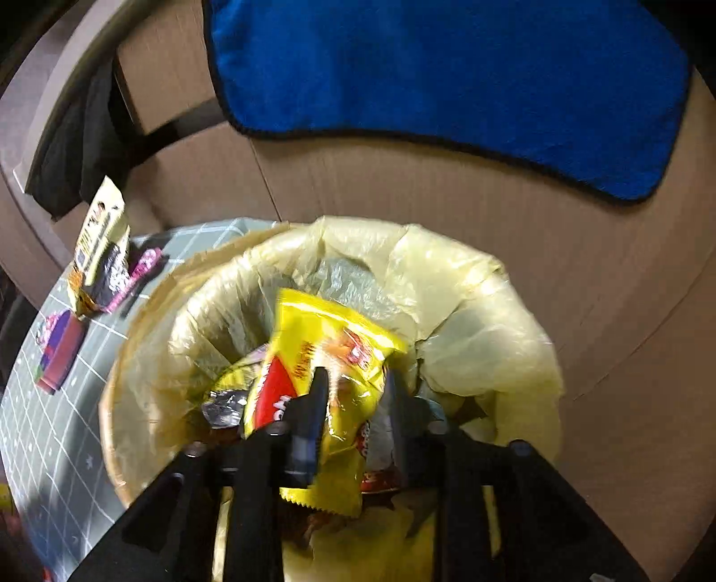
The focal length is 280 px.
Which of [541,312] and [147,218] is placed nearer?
[541,312]

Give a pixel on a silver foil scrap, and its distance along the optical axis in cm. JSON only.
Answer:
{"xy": [224, 408], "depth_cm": 14.1}

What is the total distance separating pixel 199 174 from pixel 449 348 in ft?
0.921

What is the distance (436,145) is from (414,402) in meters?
0.165

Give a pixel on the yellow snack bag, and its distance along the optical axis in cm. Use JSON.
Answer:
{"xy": [322, 354], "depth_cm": 14.1}

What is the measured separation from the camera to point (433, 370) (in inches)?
6.13

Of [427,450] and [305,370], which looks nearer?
[427,450]

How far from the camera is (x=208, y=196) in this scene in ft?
0.834

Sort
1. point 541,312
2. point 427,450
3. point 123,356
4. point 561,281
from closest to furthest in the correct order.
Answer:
point 427,450, point 123,356, point 561,281, point 541,312

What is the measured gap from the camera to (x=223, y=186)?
0.787 ft

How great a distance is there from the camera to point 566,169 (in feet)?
0.448

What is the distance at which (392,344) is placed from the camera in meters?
0.153

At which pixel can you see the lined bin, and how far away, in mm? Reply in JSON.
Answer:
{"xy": [492, 323], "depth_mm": 129}

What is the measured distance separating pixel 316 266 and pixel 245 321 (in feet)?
0.205

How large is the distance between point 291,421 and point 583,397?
0.455 meters

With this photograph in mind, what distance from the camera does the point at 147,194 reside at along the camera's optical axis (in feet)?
0.872

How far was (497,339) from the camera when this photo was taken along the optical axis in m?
0.122

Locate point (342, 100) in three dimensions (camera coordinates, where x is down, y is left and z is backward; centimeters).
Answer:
(-13.5, 0.9, -14.8)

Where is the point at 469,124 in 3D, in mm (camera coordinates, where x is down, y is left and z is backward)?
(-116, -74, -140)

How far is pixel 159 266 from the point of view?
25.2 centimetres
